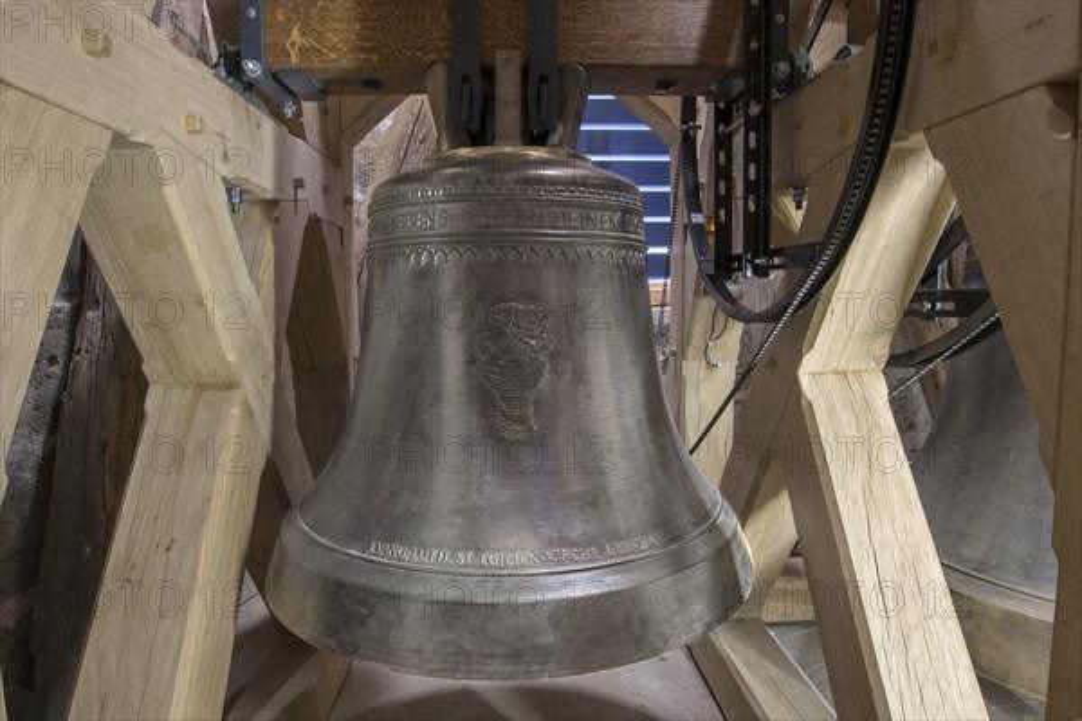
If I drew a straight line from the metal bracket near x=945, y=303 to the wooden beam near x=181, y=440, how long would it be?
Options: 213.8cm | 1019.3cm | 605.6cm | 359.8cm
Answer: 213.8cm
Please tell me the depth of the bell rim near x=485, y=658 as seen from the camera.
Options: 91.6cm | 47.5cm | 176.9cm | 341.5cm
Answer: 176.9cm
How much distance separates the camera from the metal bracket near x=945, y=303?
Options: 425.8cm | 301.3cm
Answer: 301.3cm
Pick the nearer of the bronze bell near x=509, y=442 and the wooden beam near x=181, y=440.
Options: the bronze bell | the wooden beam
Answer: the bronze bell
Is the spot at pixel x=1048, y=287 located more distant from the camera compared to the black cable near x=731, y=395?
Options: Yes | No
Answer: No
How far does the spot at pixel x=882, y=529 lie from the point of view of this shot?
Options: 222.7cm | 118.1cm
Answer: 222.7cm
